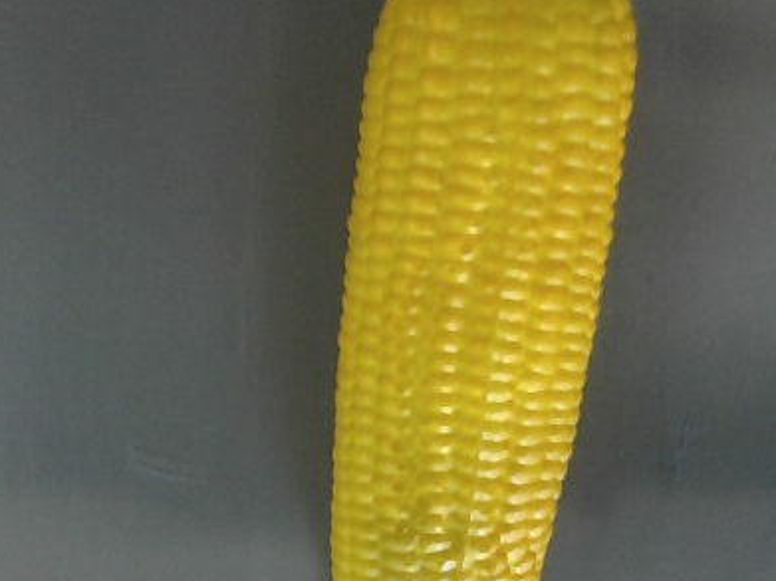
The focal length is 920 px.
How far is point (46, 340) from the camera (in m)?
0.212
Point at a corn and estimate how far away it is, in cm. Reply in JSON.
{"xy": [499, 86], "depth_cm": 15.8}
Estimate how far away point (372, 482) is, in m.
0.175
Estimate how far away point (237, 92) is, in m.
0.204
